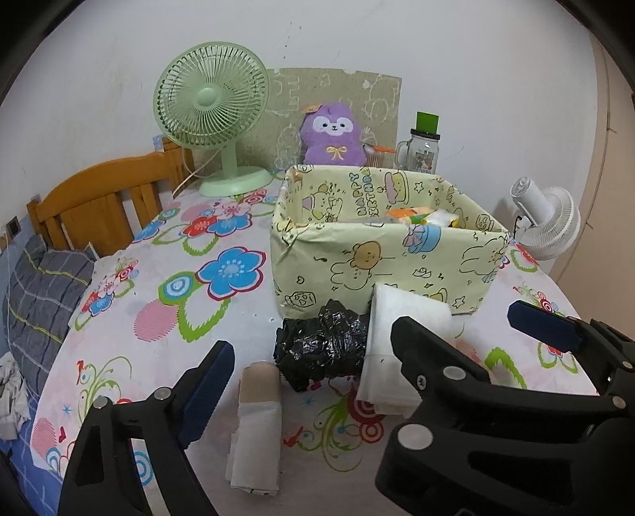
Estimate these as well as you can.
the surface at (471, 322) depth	8.4 in
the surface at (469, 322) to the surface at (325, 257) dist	6.6 in
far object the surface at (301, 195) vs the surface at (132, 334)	the surface at (301, 195)
